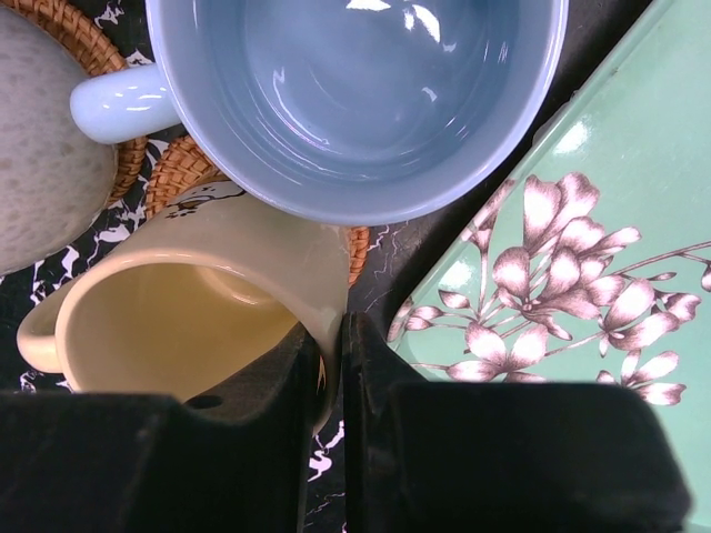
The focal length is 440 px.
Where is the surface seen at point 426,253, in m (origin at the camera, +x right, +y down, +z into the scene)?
(0.035, -0.008, 0.217)

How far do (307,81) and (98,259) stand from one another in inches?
5.74

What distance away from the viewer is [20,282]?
9.26 inches

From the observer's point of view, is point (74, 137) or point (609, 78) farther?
point (609, 78)

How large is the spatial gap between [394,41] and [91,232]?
6.81 inches

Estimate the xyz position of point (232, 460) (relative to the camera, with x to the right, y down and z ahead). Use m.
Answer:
(-0.014, 0.022, 0.050)

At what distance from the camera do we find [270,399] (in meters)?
0.073

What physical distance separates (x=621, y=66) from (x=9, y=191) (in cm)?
22.1

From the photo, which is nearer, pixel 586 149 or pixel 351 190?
pixel 351 190

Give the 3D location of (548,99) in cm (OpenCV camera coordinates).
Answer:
(8.1, -7.2, 18.3)

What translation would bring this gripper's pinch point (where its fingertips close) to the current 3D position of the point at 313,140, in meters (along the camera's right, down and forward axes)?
(-0.010, -0.071, 0.032)

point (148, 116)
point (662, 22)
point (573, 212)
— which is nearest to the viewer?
point (148, 116)

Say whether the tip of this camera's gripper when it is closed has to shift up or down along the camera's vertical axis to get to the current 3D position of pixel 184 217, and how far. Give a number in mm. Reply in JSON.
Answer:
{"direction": "up", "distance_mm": 32}

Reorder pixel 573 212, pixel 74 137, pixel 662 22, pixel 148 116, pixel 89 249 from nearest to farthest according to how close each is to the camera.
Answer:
1. pixel 148 116
2. pixel 74 137
3. pixel 662 22
4. pixel 573 212
5. pixel 89 249

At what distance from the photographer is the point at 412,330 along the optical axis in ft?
0.762

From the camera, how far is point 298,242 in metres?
0.133

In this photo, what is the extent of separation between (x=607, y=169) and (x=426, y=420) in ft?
0.641

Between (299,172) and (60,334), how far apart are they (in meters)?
0.080

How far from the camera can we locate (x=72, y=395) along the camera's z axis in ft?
0.108

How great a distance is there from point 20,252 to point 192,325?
63mm

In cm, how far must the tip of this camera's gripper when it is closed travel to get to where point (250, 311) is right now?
6.4

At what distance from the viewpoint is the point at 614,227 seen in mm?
202

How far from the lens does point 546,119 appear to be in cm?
18.7

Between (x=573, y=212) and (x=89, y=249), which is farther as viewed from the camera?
(x=89, y=249)

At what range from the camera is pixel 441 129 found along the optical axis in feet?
0.574

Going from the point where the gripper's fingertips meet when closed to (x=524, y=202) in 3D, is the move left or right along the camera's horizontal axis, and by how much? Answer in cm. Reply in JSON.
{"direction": "right", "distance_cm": 8.5}

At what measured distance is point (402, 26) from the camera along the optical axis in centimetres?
16.6
